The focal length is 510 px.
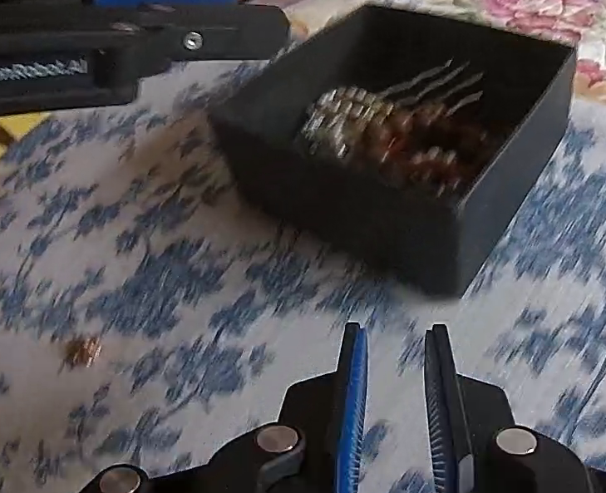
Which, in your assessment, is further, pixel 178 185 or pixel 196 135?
pixel 196 135

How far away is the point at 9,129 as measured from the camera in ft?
1.97

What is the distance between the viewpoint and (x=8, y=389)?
214 mm

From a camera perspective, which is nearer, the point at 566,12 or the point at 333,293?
the point at 333,293

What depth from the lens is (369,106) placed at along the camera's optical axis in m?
0.26

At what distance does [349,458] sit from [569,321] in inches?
5.42

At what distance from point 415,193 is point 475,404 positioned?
8.9cm

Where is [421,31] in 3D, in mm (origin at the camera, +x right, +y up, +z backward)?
(62, 118, -257)

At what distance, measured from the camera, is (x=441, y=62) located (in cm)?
25.9

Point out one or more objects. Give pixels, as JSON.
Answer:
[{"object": "black open box", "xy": [507, 187]}]

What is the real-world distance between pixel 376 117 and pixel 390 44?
0.181 ft

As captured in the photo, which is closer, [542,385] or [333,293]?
[542,385]

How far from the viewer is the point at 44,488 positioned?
178 mm

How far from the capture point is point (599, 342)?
0.17 metres

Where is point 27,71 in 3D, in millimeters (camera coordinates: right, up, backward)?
(-63, 37, -98)

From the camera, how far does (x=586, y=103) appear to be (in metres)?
0.26

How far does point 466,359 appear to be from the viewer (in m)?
0.18

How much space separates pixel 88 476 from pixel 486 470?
0.17 m
